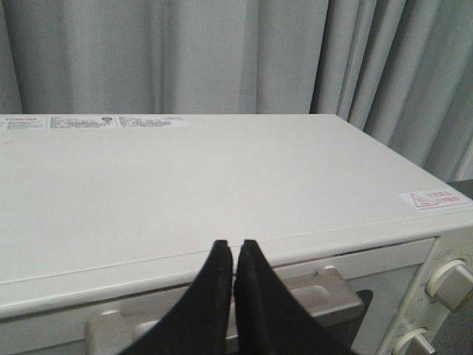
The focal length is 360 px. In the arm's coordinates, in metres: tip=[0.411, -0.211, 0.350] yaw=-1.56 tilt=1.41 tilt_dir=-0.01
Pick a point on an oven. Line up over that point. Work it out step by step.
Oven: pixel (119, 201)
Where the gripper would land: (218, 348)
Gap right in the image ≈ -0.060 m
Gap up in the image ≈ 0.087 m
Image right, in the arm's axes = (cos(yaw), sin(yaw)) = (cos(-1.56), sin(-1.56)) = (0.011, -1.000)
Image up, in the arm's axes = (-sin(yaw), cos(yaw)) = (1.000, 0.011)
Move = gap right × image right + gap up × image up = -0.060 × (0.011, -1.000) + 0.087 × (1.000, 0.011) = (0.086, 0.061) m
New position = tip + move = (0.411, -0.211) + (0.086, 0.061) = (0.497, -0.150) m
Distance to move = √(0.086² + 0.061²) = 0.105 m
Lined up before moving (within 0.02 m)? 0.105 ≥ 0.02, so no
